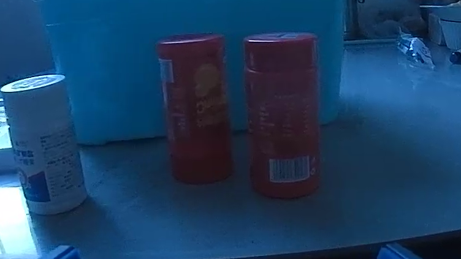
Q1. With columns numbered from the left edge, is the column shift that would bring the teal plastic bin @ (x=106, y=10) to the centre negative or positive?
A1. Positive

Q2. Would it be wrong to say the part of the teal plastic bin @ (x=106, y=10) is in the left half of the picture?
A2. No

